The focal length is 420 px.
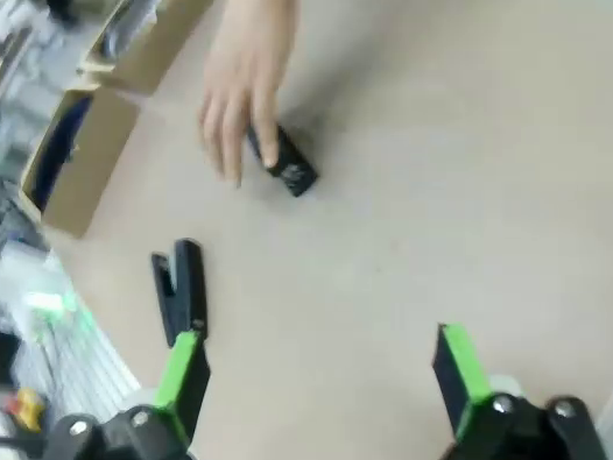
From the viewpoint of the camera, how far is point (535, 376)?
258 millimetres

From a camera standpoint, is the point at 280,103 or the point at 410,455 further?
the point at 280,103

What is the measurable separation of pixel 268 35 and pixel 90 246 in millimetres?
469

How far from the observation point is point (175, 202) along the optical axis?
52.4 cm

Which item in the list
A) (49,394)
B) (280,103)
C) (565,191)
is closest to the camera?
(565,191)

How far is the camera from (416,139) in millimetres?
369

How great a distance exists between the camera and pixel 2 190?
6.206 feet

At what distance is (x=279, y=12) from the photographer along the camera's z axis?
1.090 ft

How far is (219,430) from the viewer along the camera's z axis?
0.38 m

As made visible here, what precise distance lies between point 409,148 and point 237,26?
0.19m

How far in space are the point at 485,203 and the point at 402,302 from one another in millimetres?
105

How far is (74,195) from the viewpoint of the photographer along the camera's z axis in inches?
23.69

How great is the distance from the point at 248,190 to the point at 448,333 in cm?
35.6

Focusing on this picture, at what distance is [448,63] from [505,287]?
0.728 ft

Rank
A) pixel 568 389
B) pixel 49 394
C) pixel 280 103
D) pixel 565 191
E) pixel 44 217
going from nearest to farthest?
pixel 568 389
pixel 565 191
pixel 280 103
pixel 44 217
pixel 49 394

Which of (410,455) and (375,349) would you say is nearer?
(410,455)

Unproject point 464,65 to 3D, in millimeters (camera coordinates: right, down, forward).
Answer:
(152, -157, 363)

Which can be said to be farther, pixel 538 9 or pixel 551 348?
pixel 538 9

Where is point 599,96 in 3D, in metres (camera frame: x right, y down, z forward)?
(0.251, -0.113, 0.285)

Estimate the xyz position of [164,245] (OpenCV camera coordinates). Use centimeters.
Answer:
(-17.9, 1.9, 51.0)

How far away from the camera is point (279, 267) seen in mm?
406

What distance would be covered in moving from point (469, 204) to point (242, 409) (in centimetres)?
28.0

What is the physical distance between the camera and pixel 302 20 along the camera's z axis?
1.656ft
